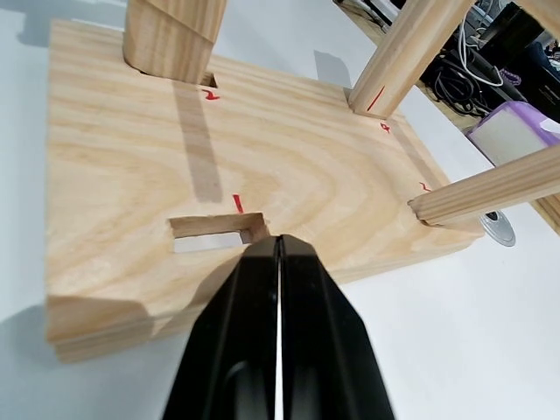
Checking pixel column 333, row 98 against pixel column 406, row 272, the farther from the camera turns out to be pixel column 333, row 98.
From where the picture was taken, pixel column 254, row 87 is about 17.1cm away.
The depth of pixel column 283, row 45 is 25.5cm.
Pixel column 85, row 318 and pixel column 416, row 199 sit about 18.2cm from each other.
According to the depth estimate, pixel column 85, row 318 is 7.3cm from the camera.
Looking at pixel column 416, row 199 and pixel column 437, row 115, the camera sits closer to pixel column 416, row 199.
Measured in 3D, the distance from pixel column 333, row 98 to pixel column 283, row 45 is 9.2cm.
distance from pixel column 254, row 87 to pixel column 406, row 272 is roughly 15.3cm
